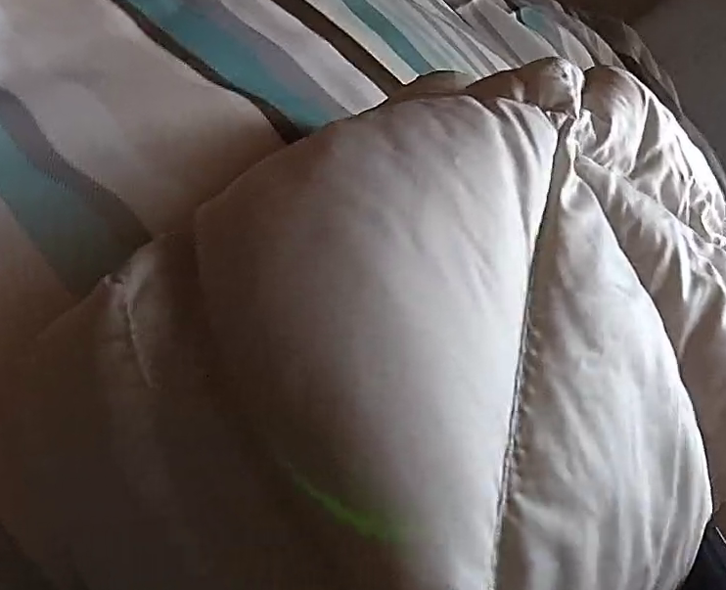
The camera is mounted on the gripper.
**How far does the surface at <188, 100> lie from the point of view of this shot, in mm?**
196 mm, roughly.

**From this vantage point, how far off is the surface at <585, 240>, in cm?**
Close to 9.9 cm.

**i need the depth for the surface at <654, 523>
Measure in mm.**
Close to 81 mm.

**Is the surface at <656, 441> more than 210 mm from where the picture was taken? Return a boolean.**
False

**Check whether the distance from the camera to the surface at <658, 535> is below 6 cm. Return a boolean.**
False

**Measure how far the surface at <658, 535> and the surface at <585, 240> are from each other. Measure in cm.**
Somewhere around 5.1 cm.

